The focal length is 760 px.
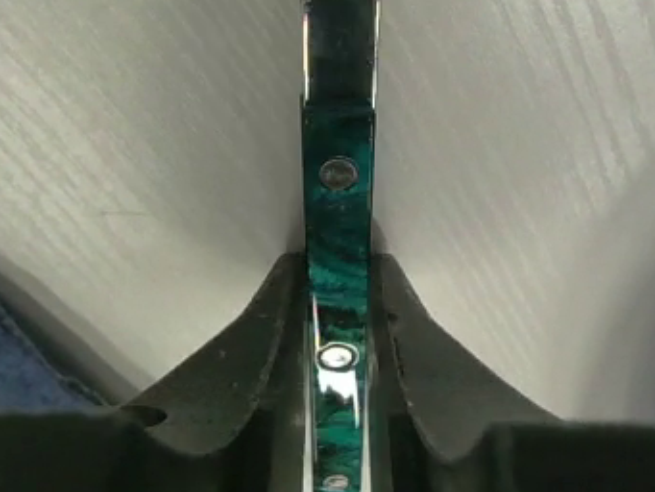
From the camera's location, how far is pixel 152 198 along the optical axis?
137 mm

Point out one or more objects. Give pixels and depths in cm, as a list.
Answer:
- spoon [340, 160]: 12.3 cm

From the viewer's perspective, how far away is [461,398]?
0.270 ft

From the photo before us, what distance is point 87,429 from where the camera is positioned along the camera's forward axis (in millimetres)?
35

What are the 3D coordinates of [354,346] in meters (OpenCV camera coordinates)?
(0.005, 0.019, 0.144)

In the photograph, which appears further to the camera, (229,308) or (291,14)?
(229,308)

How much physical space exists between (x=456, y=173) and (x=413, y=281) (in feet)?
0.087

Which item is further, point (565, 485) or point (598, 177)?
point (598, 177)

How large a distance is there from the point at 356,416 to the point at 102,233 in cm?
6.1

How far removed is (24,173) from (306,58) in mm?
56

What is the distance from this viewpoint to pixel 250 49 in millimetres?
119

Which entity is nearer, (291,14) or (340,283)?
(291,14)

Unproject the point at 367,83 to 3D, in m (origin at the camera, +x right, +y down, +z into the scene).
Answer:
(0.006, -0.025, 0.115)

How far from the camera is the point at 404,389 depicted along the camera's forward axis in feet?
0.279

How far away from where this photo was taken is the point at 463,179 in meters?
0.137

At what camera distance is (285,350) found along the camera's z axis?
3.89 inches

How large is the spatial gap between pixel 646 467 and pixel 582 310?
133mm

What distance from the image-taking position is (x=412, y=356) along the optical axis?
0.095 m
